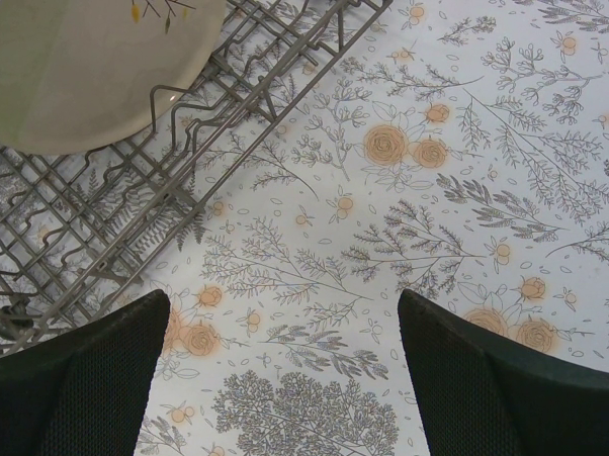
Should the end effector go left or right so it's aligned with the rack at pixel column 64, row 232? Left.
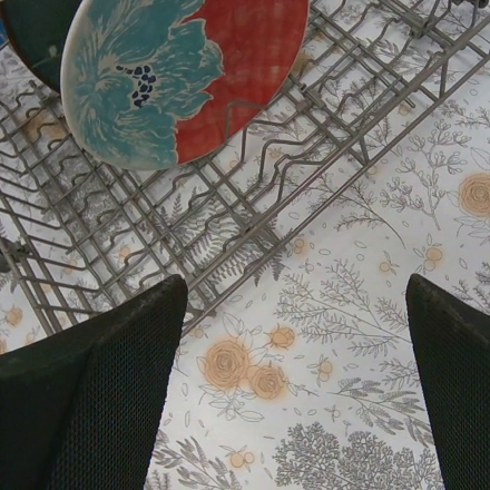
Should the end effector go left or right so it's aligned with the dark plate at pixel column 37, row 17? Left.
